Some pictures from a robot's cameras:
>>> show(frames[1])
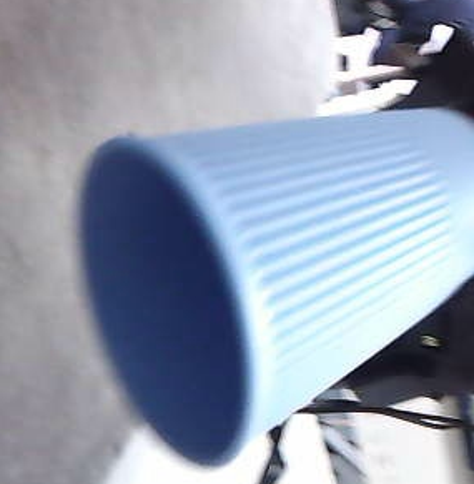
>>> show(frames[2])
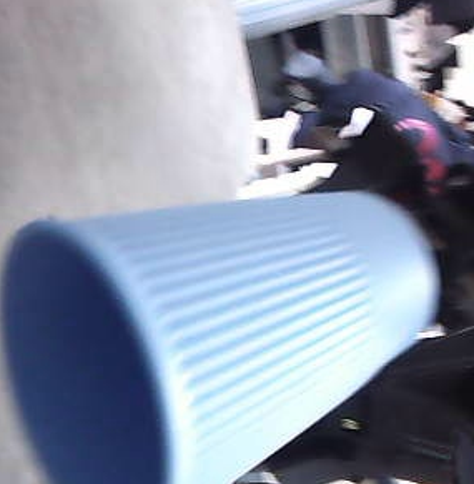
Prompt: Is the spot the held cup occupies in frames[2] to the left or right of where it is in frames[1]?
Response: left

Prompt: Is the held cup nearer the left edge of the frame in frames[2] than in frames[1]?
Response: yes

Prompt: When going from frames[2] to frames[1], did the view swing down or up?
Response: down

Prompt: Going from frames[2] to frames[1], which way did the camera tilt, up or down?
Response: down

